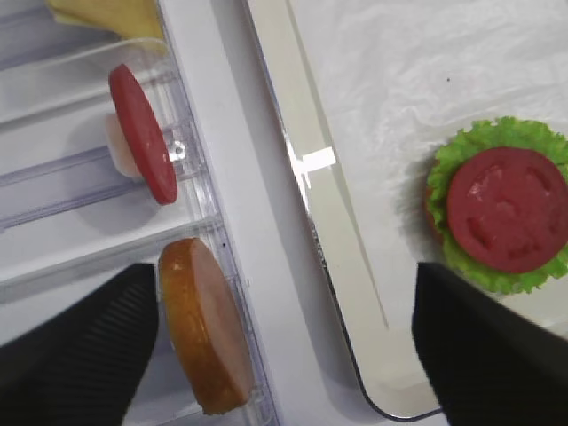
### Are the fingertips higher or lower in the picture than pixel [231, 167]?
lower

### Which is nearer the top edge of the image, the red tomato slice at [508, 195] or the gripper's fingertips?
the red tomato slice at [508, 195]

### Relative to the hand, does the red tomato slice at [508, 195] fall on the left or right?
right

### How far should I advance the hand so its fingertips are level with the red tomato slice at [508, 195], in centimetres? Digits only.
15.8

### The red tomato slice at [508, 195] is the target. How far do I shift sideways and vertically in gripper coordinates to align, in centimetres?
14.4 right; 3.5 down

